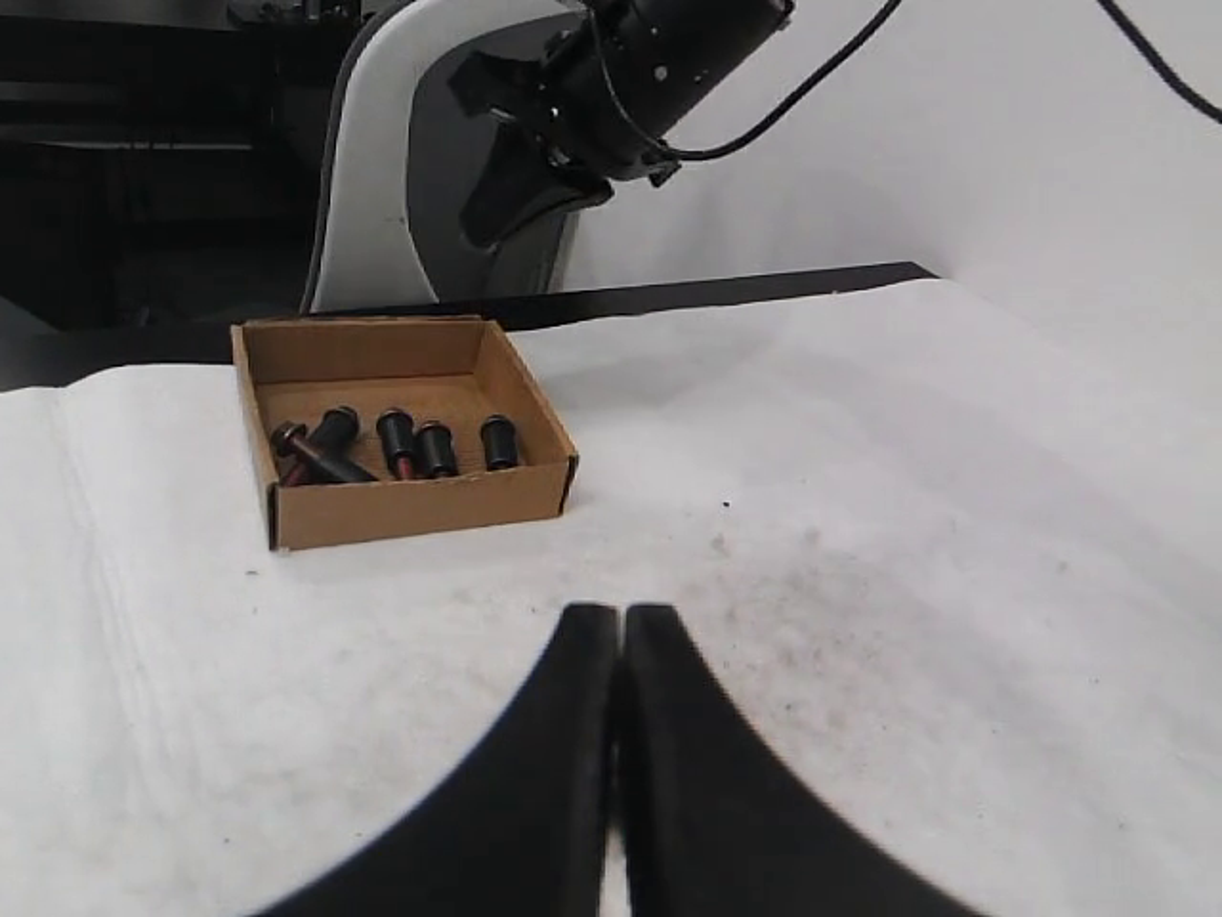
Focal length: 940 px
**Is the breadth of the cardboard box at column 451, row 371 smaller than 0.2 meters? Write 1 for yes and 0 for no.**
1

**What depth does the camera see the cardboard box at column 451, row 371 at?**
60.7 centimeters or so.

